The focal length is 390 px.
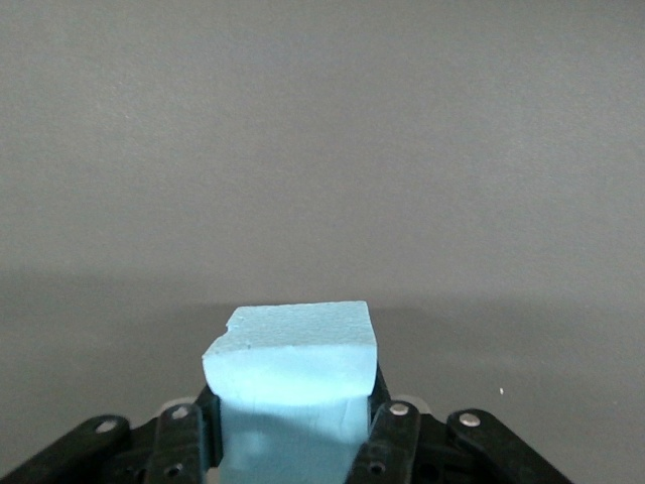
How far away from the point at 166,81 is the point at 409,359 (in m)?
0.217

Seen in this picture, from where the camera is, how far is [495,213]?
9.10 inches

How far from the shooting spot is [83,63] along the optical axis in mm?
219

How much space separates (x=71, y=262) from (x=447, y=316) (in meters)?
0.227

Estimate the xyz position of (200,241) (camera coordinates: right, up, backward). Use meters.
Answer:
(-0.074, 0.003, -0.229)

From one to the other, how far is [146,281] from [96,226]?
4.3 centimetres

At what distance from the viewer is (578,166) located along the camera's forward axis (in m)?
0.230

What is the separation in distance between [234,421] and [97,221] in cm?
16.2

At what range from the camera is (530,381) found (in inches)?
9.48

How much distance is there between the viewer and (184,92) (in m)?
0.222

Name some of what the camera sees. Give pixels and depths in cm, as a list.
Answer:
- blue block [292, 353]: 12.1 cm

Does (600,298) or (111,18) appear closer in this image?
(111,18)

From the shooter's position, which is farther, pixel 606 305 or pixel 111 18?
pixel 606 305

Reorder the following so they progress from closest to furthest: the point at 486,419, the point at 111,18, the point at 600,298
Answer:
the point at 486,419 < the point at 111,18 < the point at 600,298

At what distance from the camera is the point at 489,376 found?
240mm

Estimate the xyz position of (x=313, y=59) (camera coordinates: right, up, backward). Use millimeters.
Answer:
(-7, 106, -222)

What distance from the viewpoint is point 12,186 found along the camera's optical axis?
0.224 m

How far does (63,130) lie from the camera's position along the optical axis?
0.728 feet
